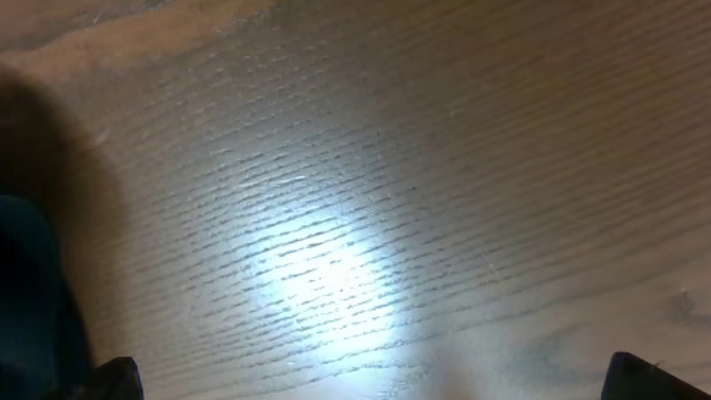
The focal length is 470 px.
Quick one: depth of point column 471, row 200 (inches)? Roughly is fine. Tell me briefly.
From where the picture was taken, point column 471, row 200 is about 8 inches away.
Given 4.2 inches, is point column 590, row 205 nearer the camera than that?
no
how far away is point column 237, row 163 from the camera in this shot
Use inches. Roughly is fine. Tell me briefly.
The range from the camera to point column 237, row 163 is 8 inches.
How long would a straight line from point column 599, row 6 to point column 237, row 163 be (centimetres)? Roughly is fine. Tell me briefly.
The real-world distance between point column 599, row 6 and point column 237, row 163 is approximately 15 centimetres.
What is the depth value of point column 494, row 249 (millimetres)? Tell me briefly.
Point column 494, row 249 appears at a camera distance of 210 millimetres.
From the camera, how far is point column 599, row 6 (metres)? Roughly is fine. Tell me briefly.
The distance between the lens and point column 599, row 6 is 0.17 metres.
